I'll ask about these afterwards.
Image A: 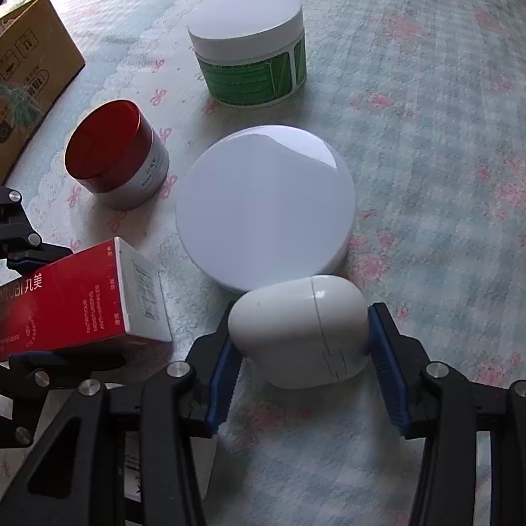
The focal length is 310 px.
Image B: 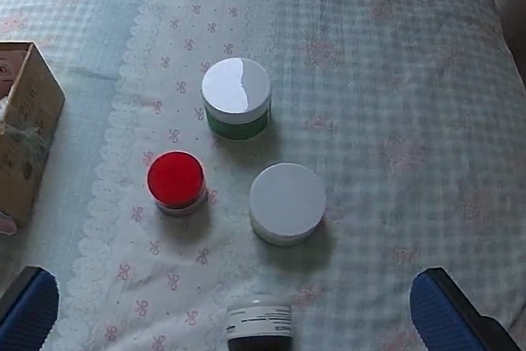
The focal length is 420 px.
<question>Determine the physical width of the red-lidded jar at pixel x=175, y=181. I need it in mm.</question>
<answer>53 millimetres.</answer>
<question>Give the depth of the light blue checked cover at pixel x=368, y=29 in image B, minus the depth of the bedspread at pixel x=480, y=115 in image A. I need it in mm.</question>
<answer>324 millimetres.</answer>
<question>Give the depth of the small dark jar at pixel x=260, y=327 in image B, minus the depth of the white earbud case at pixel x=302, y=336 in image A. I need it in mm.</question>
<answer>217 millimetres.</answer>
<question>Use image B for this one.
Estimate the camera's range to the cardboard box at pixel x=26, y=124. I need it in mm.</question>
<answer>387 millimetres.</answer>
